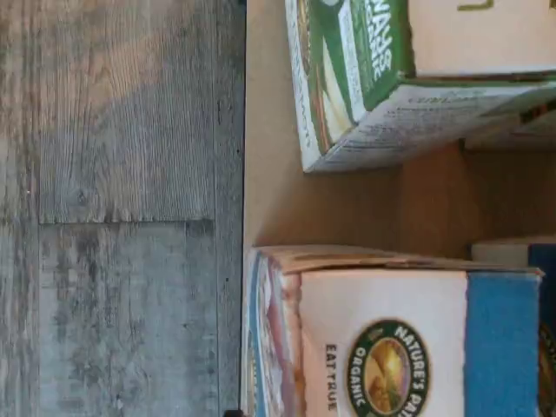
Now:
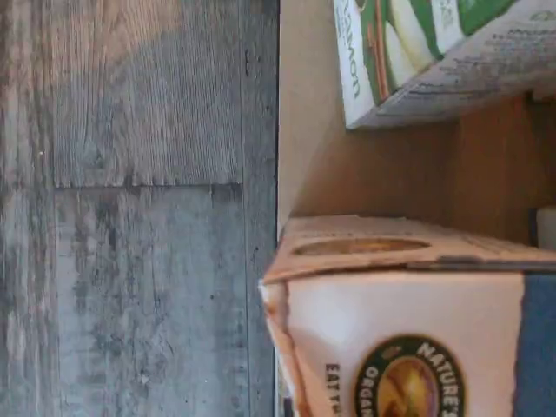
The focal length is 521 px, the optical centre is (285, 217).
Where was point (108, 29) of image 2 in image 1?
[93, 81]
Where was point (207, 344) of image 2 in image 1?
[179, 370]
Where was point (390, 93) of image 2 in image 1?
[329, 146]
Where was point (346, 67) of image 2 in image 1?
[300, 120]
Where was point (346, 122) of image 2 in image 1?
[303, 166]
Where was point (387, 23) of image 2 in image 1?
[323, 92]
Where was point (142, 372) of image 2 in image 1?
[117, 397]
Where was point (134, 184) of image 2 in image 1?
[113, 220]
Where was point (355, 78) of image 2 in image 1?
[307, 131]
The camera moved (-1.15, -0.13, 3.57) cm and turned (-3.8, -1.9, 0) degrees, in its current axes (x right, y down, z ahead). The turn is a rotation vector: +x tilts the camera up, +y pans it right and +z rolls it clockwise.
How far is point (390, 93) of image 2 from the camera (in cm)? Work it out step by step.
Same point in image 1: (329, 146)
Lens distortion: small
With the camera's turn undone = (329, 146) rotated by (3.8, 1.9, 0) degrees = (347, 110)
Disparity in x = 347 - 390 = -43 px
Pixels from centre = 347 - 285 = 62 px
Depth = (focal length × move right - pixels from centre × move ahead) / disparity = (521 × (-1.15) - 62 × 3.57) / (-43) = (-599.15 - 221.34) / (-43) = -820.49 / (-43) = 19.1 cm
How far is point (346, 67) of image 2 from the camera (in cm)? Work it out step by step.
Same point in image 1: (300, 120)
Lens distortion: small
With the camera's turn undone = (300, 120) rotated by (3.8, 1.9, 0) degrees = (318, 84)
Disparity in x = 318 - 346 = -28 px
Pixels from centre = 318 - 285 = 33 px
Depth = (focal length × move right - pixels from centre × move ahead) / disparity = (521 × (-1.15) - 33 × 3.57) / (-28) = (-599.15 - 117.81) / (-28) = -716.96 / (-28) = 25.6 cm
